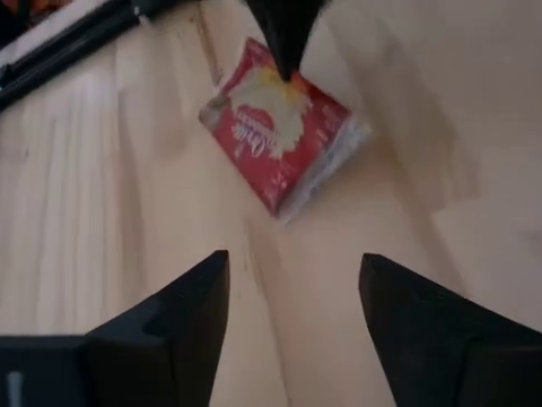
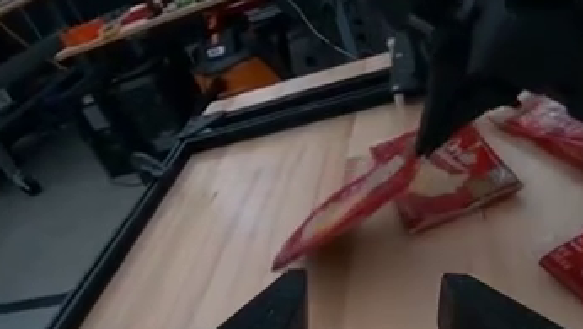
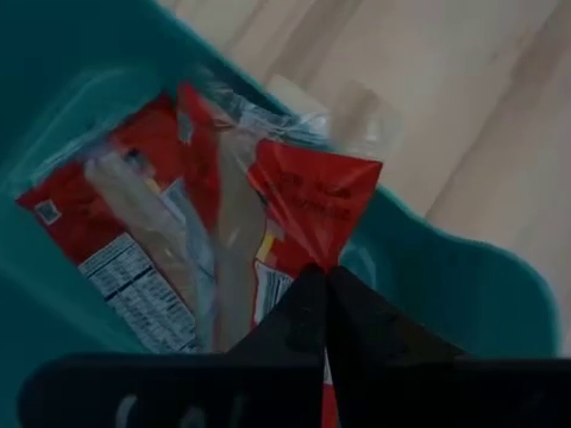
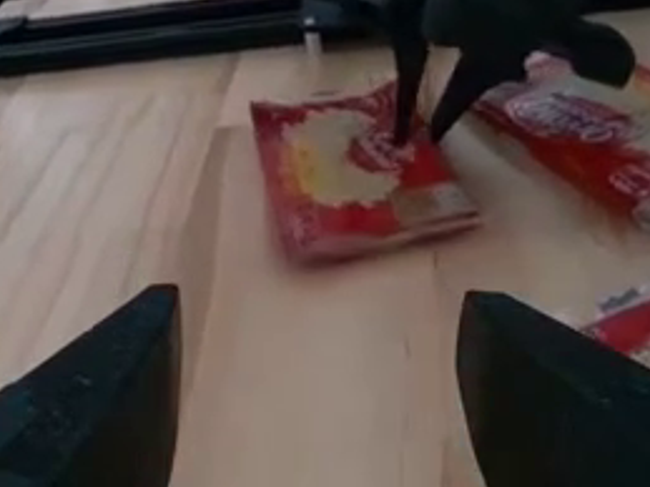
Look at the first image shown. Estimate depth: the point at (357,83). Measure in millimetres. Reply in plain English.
The depth is 334 millimetres.
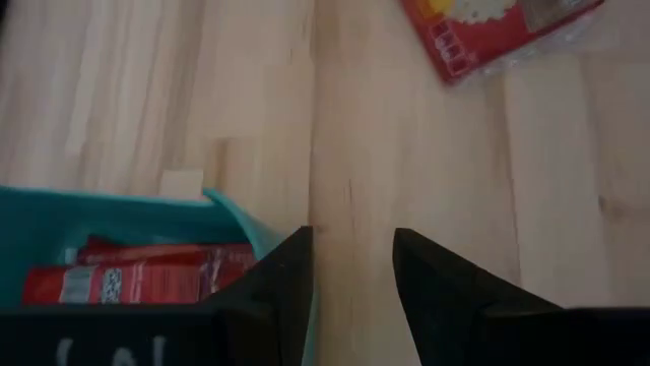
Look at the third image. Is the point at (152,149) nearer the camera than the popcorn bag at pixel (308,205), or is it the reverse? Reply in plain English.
Closer: the popcorn bag at pixel (308,205)
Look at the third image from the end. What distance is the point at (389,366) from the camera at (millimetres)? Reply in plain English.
The depth is 56 millimetres.
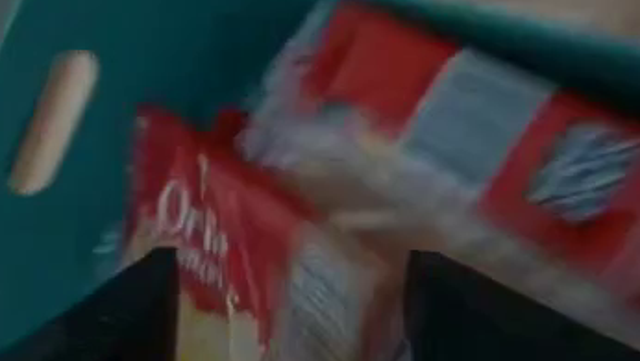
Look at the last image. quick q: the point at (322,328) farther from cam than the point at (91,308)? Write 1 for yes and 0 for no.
1
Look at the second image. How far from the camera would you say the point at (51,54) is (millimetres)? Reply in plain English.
Somewhere near 3754 millimetres.
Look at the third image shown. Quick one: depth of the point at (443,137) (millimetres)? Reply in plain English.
About 250 millimetres.
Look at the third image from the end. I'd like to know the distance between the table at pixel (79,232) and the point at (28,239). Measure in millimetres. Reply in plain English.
~31 millimetres
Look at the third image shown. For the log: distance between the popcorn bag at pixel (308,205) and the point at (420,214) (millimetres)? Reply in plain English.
I get 164 millimetres.
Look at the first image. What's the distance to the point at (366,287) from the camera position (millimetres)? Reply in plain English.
Roughly 99 millimetres from the viewpoint.
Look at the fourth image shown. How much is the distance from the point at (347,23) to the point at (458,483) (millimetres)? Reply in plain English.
393 millimetres or so.
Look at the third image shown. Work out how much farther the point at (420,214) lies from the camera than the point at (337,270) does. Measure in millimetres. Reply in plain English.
by 152 millimetres
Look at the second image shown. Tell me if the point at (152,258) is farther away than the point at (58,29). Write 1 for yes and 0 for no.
0
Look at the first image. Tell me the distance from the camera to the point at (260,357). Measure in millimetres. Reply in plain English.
The point at (260,357) sits about 269 millimetres away.
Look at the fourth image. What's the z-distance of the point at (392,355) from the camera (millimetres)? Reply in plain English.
Close to 367 millimetres.
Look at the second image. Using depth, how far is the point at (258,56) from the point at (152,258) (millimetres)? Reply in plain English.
Around 2389 millimetres.
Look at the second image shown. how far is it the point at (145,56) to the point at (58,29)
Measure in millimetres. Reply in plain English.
1224 millimetres or so.
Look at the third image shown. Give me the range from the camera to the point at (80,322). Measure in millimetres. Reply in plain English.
Close to 221 millimetres.
